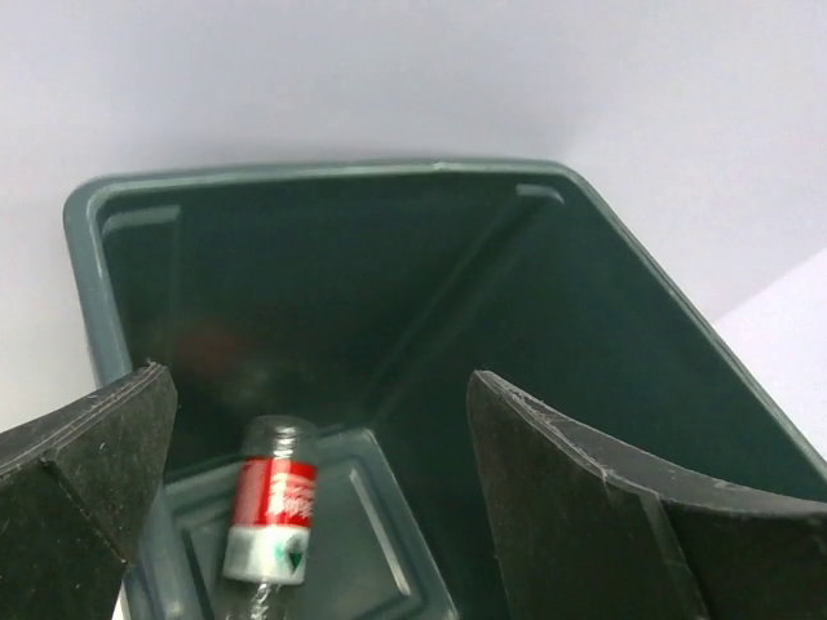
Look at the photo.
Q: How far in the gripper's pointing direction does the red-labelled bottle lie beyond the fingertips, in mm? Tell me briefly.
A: 42 mm more.
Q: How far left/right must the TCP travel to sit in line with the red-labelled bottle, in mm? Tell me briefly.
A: Just about 49 mm to the left.
